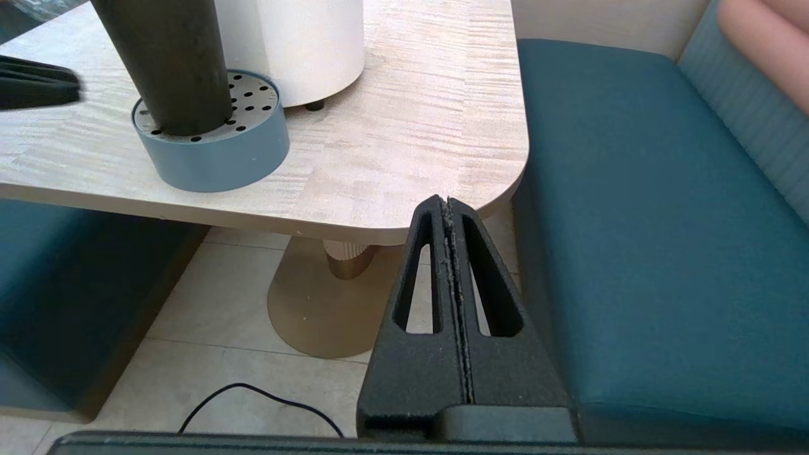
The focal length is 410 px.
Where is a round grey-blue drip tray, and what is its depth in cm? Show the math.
Pixel: (217, 160)
Edges: (150, 156), (283, 112)
Span in pixels = sqrt((283 - 150)^2 + (156 - 112)^2) = 140 px
Actual span: about 10.9 cm
Depth = focal length * actual span / span in pixels = 410 * 10.9 / 140 = 31.9 cm
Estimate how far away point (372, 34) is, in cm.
56.3
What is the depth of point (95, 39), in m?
0.555
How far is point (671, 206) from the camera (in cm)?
69.7
